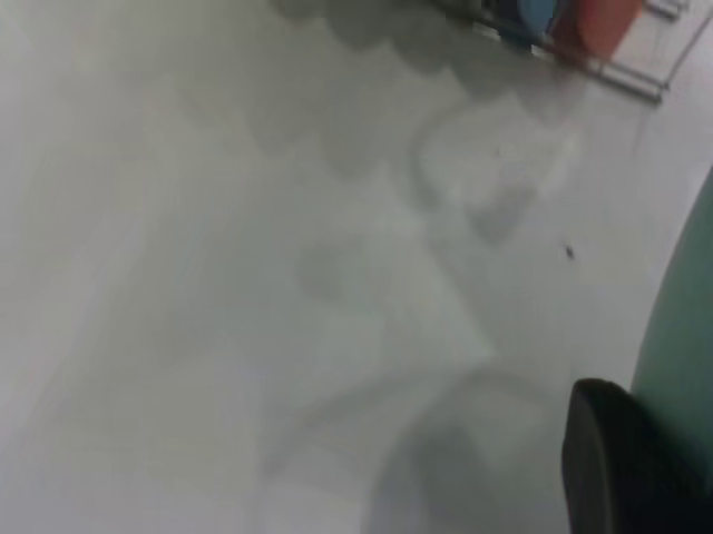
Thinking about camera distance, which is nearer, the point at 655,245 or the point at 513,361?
the point at 513,361

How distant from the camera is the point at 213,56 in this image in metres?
0.35

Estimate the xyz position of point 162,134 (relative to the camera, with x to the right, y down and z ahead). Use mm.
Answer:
(-94, -66, 319)

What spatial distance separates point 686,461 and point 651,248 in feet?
0.86

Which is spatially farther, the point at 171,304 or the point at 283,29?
the point at 283,29

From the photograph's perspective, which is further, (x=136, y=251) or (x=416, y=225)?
(x=416, y=225)

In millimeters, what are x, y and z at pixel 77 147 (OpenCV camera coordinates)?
(-127, -57, 306)

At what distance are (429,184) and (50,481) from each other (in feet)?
0.67

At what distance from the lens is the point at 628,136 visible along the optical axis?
1.232 ft

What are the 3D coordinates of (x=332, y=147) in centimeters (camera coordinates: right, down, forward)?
(-1.5, -6.3, 33.3)

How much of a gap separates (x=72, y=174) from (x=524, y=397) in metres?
0.22

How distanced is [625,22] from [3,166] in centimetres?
29.6

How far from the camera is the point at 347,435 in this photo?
265mm

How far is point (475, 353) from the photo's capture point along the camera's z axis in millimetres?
293

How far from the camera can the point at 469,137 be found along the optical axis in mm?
353

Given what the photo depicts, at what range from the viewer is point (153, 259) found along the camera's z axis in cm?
28.6

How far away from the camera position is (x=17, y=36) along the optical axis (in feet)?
1.08

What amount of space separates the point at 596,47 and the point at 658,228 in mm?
101

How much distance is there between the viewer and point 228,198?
308 millimetres

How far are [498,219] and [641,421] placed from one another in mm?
228

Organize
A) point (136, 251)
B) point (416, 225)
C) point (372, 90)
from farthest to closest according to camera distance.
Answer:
point (372, 90), point (416, 225), point (136, 251)

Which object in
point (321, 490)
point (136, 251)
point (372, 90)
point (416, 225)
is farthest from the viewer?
point (372, 90)

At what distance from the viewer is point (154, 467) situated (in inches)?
9.69
